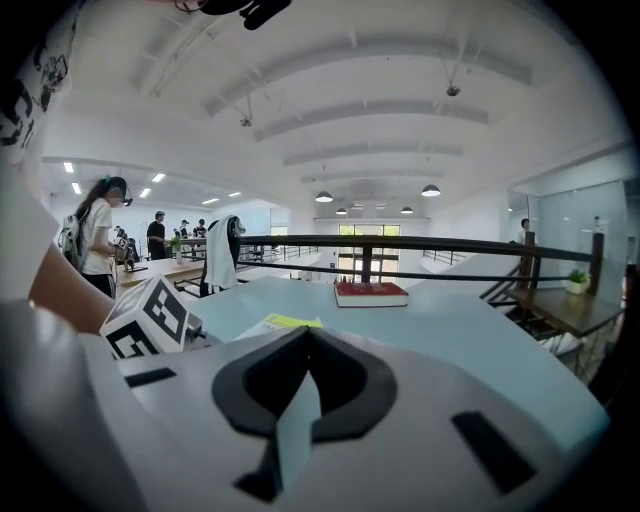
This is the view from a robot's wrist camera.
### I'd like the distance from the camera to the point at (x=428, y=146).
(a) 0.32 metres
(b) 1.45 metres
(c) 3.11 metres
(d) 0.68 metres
(c) 3.11 metres

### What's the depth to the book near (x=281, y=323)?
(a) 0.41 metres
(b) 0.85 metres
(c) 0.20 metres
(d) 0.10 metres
(a) 0.41 metres

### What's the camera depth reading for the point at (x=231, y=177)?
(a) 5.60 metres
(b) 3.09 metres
(b) 3.09 metres

